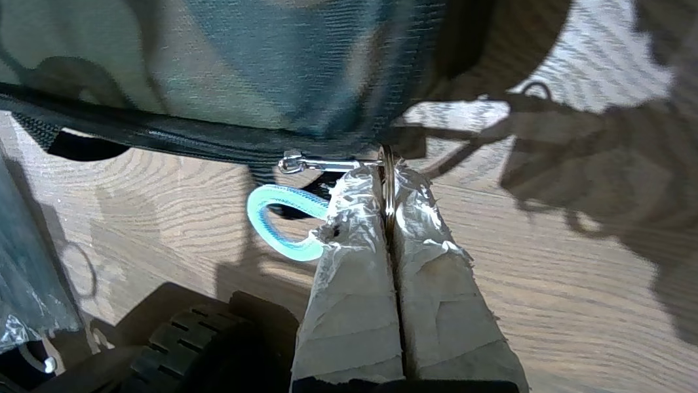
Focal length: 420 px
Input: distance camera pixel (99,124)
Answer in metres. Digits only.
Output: 0.186
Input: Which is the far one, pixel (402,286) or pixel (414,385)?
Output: pixel (402,286)
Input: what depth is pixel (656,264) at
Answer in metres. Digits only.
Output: 0.258
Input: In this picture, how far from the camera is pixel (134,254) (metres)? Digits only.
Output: 0.501
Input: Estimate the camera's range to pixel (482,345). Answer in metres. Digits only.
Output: 0.082
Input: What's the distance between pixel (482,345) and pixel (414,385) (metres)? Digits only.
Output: 0.019
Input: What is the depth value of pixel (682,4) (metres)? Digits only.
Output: 0.213
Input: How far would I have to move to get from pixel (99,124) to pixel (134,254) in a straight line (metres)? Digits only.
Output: 0.362
